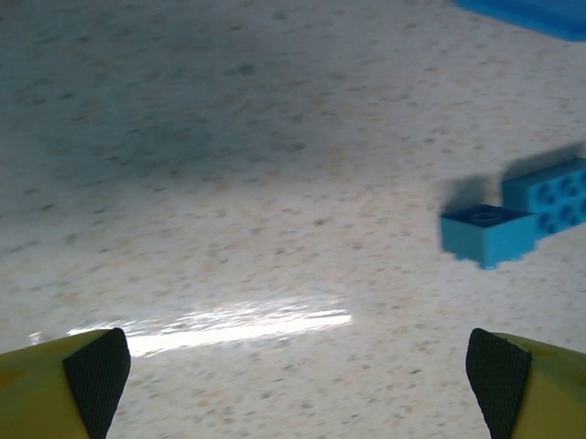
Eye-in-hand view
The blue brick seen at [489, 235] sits 11.7 centimetres from the gripper's fingertips.
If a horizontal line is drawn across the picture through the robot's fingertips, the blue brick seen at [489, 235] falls above it.
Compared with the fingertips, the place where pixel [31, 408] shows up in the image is lower.
